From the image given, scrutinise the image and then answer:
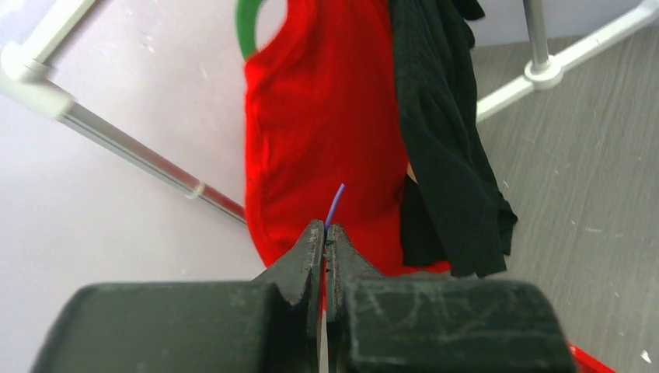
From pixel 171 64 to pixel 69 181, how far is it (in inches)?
8.26

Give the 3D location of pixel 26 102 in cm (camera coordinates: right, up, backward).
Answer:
(-21.9, 6.3, -24.1)

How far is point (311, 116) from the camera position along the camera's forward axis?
0.336m

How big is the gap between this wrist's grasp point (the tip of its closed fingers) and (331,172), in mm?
215

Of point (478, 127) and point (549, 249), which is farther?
point (478, 127)

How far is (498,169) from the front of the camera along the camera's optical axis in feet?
1.872

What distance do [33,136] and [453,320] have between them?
525mm

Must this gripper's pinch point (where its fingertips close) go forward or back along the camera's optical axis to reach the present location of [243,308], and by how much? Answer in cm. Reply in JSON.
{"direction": "back", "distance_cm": 11.6}

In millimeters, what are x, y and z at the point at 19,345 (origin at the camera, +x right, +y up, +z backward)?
(-389, -197, -418)

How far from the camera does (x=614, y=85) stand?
1.736 feet

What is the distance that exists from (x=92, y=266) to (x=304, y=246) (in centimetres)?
47.9

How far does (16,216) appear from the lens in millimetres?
401

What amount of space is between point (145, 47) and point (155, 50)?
0.042 feet

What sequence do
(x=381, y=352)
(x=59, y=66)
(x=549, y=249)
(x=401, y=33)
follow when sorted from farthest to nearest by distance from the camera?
(x=549, y=249) > (x=59, y=66) > (x=401, y=33) > (x=381, y=352)

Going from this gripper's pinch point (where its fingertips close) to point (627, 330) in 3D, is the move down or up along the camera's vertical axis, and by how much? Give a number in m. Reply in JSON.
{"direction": "down", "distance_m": 0.146}

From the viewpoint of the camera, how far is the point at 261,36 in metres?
0.566

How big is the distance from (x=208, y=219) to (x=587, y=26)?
0.764 meters

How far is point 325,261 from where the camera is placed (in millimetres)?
102

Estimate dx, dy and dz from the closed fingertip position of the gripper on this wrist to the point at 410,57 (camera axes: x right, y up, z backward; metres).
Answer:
(0.062, 0.114, -0.097)

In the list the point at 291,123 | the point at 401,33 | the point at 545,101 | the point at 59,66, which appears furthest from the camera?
the point at 545,101

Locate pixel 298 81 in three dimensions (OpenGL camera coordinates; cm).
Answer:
(-2.9, 10.4, -32.6)

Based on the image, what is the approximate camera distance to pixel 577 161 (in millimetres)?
505

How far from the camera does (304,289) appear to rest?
7.6cm

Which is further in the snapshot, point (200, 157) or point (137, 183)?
point (200, 157)

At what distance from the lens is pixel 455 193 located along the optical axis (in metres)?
0.277

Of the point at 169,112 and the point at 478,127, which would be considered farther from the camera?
the point at 478,127

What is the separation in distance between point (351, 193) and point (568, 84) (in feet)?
1.529
